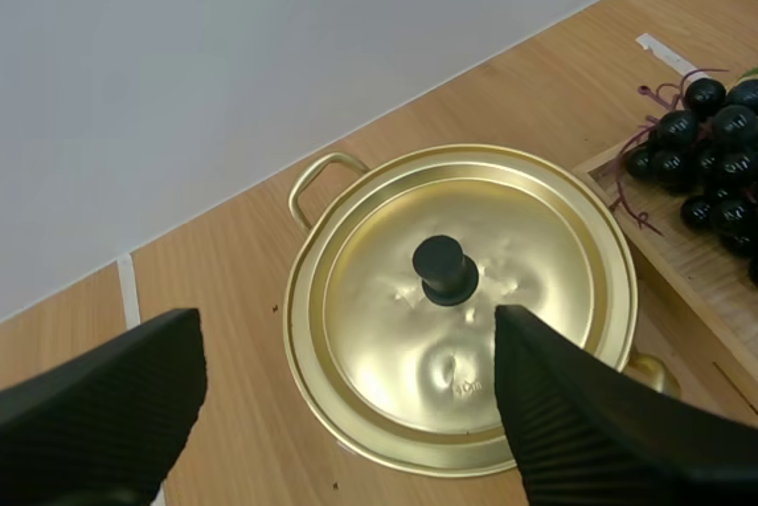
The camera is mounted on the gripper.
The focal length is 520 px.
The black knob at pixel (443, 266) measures 0.9 in across.
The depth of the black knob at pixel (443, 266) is 9.0 in.
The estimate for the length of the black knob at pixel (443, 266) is 1.4 in.
